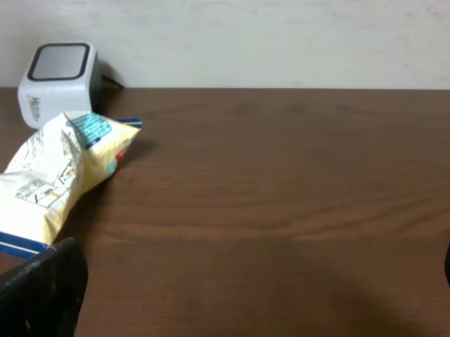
Compared with the jaws, the white printed packet at (0, 212) is off to the left.
The approach depth from the fingertips to the white printed packet at (0, 212) is about 0.144 m.
